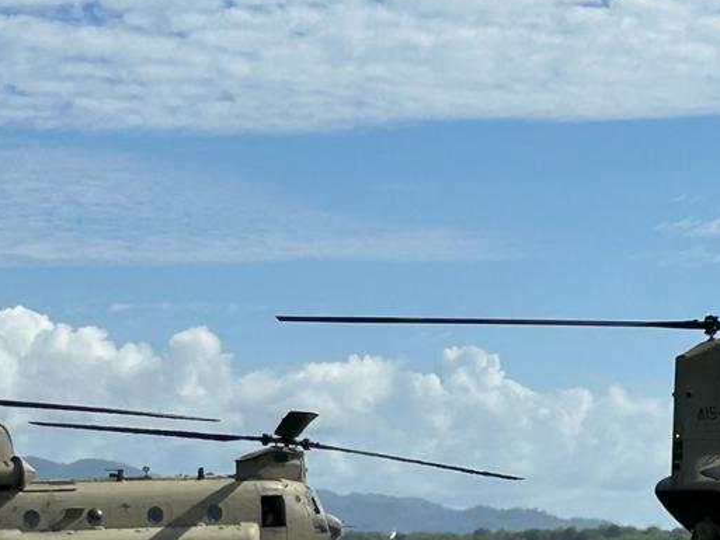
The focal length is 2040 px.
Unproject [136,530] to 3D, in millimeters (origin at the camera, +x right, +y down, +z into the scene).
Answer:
(-7561, 8882, 70240)

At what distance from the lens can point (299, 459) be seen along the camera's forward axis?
73351mm

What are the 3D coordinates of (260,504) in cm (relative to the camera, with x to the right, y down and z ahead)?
(-347, 820, 7194)

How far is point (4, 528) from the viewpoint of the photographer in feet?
222

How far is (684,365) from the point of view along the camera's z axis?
4326cm

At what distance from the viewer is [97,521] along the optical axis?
229 feet

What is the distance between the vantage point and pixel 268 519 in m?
72.1

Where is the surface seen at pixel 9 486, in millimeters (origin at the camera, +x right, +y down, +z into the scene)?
(-11370, 7030, 67453)

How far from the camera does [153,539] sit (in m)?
70.4

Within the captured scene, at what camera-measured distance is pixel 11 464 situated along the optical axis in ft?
222

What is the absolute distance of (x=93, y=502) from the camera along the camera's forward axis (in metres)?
69.8

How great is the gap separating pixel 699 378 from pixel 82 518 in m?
32.0

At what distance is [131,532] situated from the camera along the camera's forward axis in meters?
70.1
